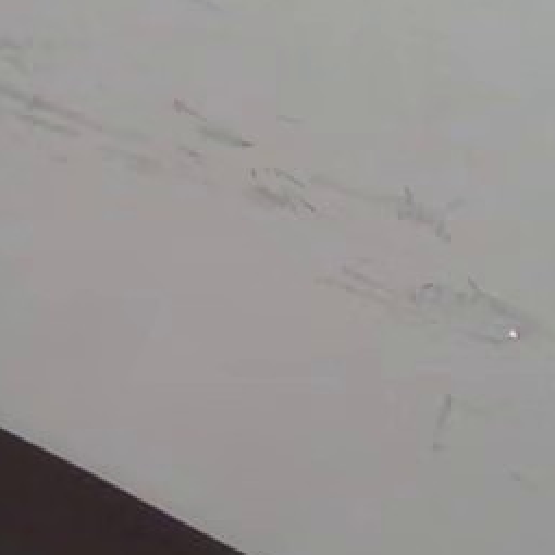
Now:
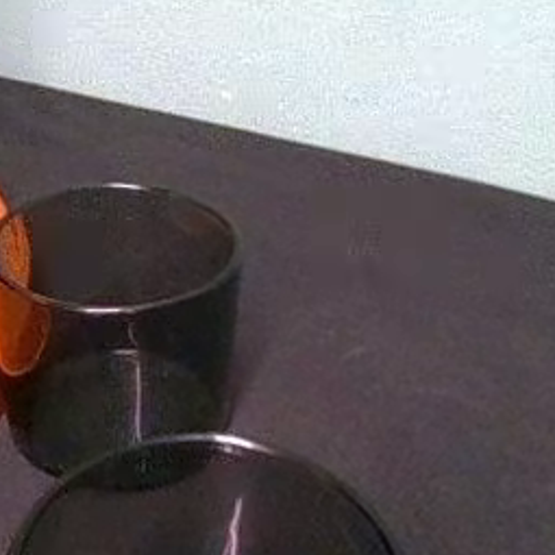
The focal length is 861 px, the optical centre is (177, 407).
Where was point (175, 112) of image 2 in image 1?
out of view
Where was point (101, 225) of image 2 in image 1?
out of view
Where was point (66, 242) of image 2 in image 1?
out of view
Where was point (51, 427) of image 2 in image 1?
out of view
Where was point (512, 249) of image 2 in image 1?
out of view
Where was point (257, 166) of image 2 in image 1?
out of view
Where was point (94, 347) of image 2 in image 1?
out of view
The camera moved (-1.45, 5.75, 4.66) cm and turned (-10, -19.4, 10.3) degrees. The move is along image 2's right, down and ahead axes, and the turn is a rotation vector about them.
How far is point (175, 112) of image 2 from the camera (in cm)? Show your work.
Match in image 1: out of view, so can't triangulate
Estimated depth ≈ 45.0 cm
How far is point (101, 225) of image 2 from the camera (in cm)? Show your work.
Match in image 1: out of view, so can't triangulate
Estimated depth ≈ 24.8 cm
